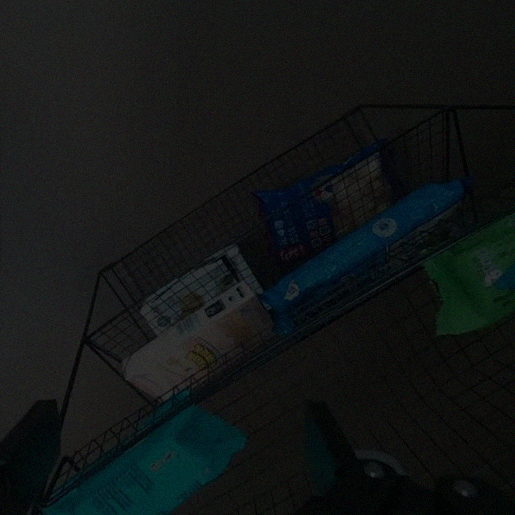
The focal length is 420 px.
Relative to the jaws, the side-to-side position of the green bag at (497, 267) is 159 mm right.
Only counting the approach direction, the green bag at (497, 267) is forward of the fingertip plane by 65 mm.
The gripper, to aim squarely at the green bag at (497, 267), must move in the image up.
